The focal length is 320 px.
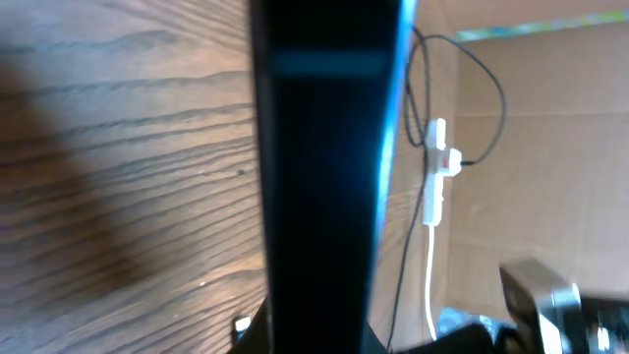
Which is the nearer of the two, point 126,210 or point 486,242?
point 126,210

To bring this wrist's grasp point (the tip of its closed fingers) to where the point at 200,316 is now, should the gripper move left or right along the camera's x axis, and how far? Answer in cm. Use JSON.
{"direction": "left", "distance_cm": 3.1}

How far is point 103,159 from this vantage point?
0.120m

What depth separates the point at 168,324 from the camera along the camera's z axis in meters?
0.070

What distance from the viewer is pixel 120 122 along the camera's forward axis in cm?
12.5

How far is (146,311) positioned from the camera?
0.459ft

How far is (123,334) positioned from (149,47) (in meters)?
0.116

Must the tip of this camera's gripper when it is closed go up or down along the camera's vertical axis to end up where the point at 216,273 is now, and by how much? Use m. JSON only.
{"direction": "down", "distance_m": 0.019}

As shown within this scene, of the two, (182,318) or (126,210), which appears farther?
(126,210)

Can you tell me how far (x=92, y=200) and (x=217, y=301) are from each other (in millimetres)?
89

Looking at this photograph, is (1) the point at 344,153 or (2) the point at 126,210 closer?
(1) the point at 344,153

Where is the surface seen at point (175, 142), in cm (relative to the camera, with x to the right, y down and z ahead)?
(-6.4, -1.7, 14.6)

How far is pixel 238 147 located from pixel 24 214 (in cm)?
9.9

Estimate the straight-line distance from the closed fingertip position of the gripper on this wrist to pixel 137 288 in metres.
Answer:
0.087

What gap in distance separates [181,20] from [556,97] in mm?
967

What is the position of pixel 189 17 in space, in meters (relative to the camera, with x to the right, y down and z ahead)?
(-0.059, -0.075, 0.148)

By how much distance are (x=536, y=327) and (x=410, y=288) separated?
403 mm

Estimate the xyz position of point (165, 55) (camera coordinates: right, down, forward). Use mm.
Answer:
(-66, -54, 139)

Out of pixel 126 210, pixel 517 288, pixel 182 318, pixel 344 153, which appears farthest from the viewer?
pixel 517 288

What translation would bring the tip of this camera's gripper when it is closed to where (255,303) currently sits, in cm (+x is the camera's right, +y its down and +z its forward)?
(-3.8, 4.7, 10.9)

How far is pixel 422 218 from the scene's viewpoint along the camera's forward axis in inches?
24.20

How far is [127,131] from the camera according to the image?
0.127 metres

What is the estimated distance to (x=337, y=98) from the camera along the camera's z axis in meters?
0.040

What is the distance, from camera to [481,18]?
779 mm

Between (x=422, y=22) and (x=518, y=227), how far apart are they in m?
0.665

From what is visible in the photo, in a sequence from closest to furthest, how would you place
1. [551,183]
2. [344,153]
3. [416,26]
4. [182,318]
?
[344,153], [182,318], [416,26], [551,183]

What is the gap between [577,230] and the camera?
2.714 feet
